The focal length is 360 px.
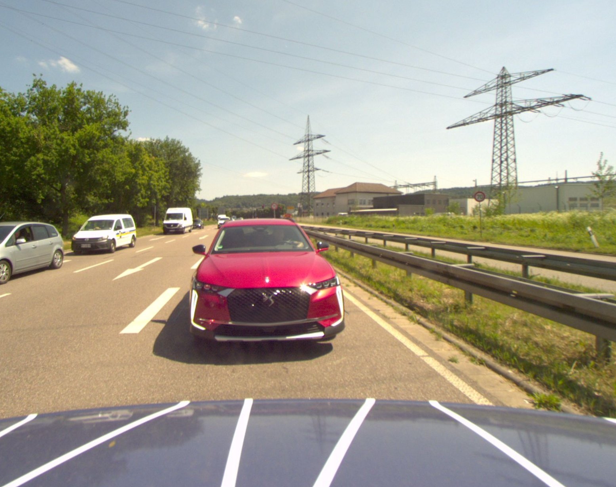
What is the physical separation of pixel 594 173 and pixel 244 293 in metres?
34.5

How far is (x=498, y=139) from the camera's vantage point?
5935 centimetres

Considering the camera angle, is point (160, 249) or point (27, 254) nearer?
point (27, 254)

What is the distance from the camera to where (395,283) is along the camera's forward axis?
820 centimetres

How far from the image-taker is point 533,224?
29.3 meters

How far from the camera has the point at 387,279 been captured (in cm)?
856

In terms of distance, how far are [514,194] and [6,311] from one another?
46.0 metres

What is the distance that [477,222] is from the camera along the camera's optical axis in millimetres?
36003

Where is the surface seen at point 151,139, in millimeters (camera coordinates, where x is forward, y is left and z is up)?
(51889, 24642, 16170)

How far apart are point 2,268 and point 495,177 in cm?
6365

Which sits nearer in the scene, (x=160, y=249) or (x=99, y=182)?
(x=160, y=249)

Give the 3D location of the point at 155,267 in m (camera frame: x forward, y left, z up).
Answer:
(11.52, 5.22, -0.82)

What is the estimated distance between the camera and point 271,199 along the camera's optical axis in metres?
39.1

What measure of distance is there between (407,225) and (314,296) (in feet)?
130

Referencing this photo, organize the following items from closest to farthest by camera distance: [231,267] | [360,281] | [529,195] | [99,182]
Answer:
[231,267] < [360,281] < [99,182] < [529,195]

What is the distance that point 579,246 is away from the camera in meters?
20.0

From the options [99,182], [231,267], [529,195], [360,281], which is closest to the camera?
[231,267]

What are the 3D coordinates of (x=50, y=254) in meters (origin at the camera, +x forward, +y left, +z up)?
(10.11, 8.08, -0.38)

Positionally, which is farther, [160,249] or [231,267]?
[160,249]

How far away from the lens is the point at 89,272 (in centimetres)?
1045

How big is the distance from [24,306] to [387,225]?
42.5 metres

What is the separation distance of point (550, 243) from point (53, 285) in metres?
23.7

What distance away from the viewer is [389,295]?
7.13 metres
